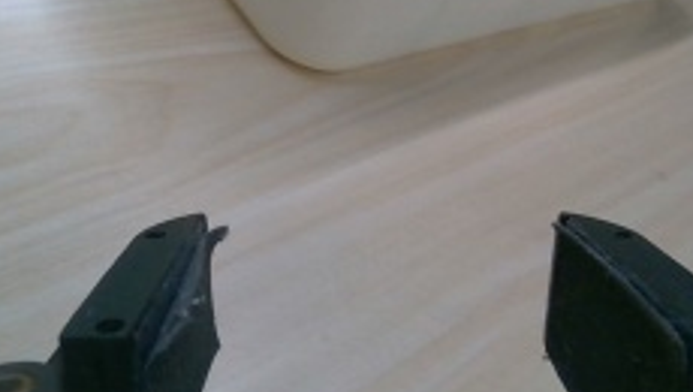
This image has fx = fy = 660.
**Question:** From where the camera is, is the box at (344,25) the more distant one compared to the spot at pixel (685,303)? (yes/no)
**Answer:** yes

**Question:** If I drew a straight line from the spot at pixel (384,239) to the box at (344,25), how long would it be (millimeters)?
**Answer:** 70

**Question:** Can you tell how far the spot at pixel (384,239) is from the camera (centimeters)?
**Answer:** 19.9

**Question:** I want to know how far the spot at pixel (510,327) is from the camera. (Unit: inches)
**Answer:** 7.7

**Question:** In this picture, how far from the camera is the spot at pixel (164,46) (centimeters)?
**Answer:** 21.4

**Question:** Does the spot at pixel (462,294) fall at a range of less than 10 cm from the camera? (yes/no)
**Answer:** no

